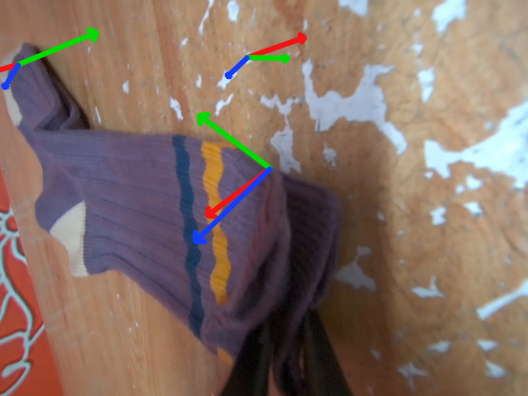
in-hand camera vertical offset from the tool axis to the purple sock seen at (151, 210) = 1 centimeter up
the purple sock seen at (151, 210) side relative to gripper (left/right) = left
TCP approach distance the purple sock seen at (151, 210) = 5 centimeters
